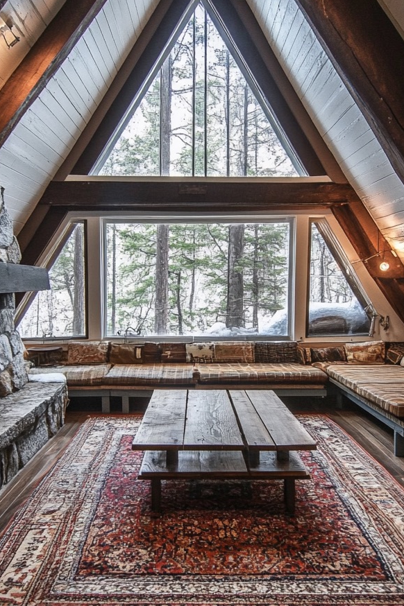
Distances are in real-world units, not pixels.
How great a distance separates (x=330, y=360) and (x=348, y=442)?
1533 mm

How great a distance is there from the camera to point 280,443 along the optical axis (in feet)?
8.05

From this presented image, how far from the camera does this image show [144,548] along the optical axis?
2.21 metres

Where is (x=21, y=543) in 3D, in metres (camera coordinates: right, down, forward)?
(-0.92, 1.22, 2.23)

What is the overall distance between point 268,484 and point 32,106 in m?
3.49

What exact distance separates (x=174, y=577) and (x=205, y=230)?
399 centimetres

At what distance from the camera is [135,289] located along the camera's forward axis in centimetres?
532

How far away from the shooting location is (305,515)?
2.52 metres

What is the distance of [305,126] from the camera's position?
15.3 ft

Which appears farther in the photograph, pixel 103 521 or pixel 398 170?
pixel 398 170

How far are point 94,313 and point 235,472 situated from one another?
325cm

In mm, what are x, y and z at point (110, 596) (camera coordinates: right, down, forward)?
(-386, 1242, 1867)

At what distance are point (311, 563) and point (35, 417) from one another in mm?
2110

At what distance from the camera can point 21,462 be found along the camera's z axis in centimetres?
309

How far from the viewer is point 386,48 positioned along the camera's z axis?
8.37 ft

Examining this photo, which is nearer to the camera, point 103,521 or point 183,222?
point 103,521

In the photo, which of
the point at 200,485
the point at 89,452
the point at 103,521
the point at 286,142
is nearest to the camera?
the point at 103,521

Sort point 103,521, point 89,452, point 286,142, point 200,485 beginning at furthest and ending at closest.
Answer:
point 286,142 → point 89,452 → point 200,485 → point 103,521

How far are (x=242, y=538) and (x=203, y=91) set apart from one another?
15.0 ft

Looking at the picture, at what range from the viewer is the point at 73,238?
5172 millimetres

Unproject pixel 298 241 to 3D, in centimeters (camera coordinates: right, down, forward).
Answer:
(118, -75, 522)

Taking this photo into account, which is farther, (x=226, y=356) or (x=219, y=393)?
(x=226, y=356)

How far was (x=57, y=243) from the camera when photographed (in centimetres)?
506
